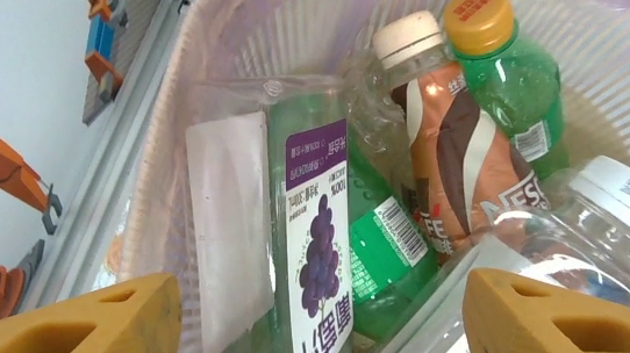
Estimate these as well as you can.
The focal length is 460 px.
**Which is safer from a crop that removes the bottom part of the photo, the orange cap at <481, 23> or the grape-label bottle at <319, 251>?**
The orange cap.

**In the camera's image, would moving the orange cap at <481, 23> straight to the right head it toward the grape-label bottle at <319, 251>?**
No.

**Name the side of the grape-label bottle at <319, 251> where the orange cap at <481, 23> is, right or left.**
Right.

